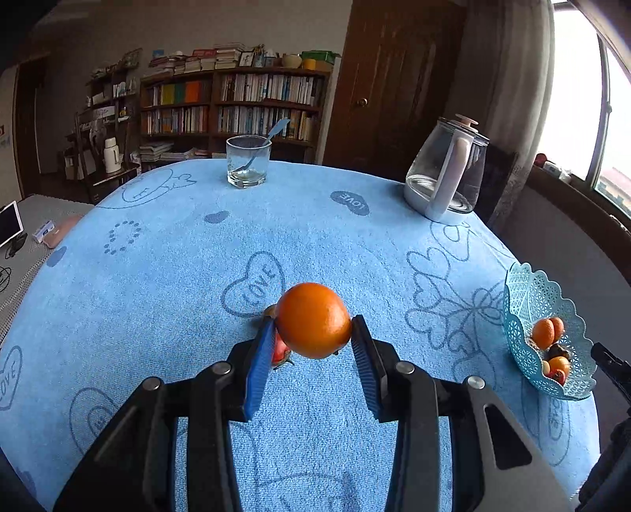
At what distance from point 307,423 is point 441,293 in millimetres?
207

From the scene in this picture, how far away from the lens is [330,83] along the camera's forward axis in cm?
136.6

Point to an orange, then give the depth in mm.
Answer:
(313, 320), 109 mm

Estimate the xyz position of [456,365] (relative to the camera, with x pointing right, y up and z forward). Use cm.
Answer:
(13.5, -9.9, 18.3)

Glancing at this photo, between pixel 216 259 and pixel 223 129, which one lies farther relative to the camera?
pixel 223 129

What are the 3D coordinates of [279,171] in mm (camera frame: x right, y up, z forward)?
(-65, 169, 441)

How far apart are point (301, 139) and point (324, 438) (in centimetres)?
173.1

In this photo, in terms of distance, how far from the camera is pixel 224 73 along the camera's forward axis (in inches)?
50.24

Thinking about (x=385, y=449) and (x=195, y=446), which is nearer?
(x=195, y=446)

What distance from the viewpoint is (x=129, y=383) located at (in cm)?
12.3

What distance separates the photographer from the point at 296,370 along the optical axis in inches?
6.60

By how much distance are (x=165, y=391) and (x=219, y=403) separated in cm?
2.3

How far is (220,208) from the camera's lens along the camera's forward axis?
0.311m

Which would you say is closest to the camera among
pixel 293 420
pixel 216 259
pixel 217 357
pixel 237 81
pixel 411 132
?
pixel 293 420

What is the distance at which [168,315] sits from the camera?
17.7 centimetres

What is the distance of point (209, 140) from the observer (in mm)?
1614

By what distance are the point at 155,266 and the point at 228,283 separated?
8.4 centimetres

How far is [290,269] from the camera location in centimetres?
24.8
